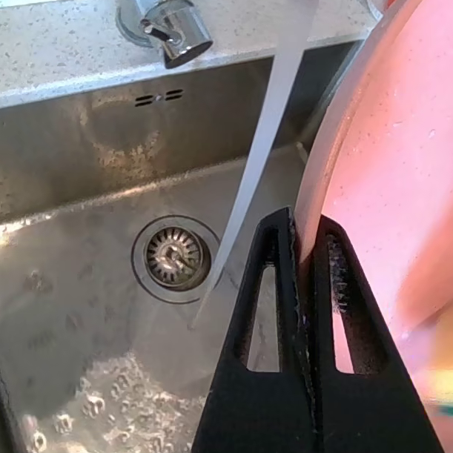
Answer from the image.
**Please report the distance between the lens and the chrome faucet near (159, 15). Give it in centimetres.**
Roughly 38.9 cm from the viewpoint.

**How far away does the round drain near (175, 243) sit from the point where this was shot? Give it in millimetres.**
634 mm.

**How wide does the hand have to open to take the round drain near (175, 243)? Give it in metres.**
Just about 0.102 m.

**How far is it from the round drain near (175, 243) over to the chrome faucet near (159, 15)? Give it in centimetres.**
My estimate is 30.7 cm.

